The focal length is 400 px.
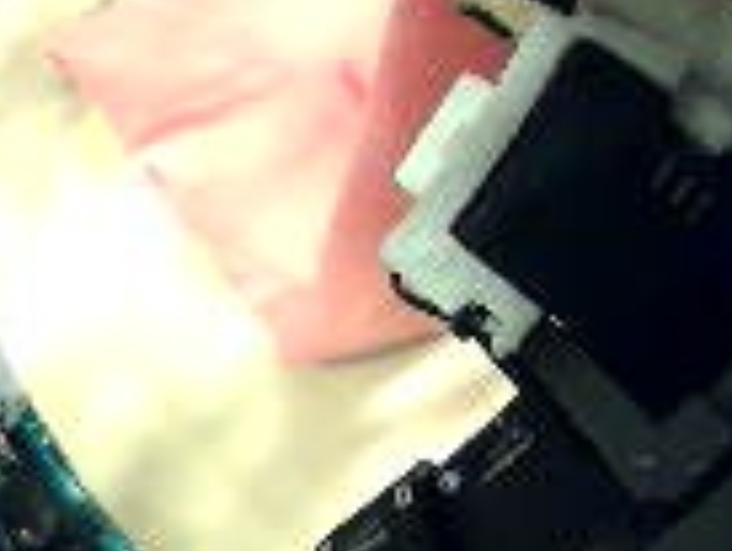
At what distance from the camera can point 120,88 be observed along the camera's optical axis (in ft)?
0.813

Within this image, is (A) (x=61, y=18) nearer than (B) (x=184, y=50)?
No

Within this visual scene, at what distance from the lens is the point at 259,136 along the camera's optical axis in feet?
0.872

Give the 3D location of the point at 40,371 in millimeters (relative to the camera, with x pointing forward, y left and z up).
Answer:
(324, 331, -105)

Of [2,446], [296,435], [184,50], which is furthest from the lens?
[2,446]

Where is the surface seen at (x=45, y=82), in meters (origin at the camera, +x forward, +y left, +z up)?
(0.322, 0.341, 0.214)

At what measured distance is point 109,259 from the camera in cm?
31.6

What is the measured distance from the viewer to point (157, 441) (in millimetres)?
314

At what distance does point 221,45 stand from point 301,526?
391 mm

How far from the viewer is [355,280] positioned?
0.906 feet

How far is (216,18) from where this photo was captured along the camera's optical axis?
25.9cm

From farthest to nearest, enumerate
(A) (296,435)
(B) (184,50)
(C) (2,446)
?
(C) (2,446) → (A) (296,435) → (B) (184,50)

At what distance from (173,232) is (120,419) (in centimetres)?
18.5

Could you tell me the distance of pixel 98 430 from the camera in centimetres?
31.8

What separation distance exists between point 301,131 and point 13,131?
0.360 m

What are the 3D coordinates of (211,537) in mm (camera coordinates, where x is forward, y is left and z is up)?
(311, 131, -243)

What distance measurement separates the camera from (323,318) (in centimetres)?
28.2

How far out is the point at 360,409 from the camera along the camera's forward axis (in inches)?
11.85

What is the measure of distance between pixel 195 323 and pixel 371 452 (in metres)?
0.175

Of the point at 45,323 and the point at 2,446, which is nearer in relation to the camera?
the point at 45,323

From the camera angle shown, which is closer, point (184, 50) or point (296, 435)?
point (184, 50)

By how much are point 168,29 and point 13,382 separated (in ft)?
1.395

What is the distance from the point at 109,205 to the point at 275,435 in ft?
0.828
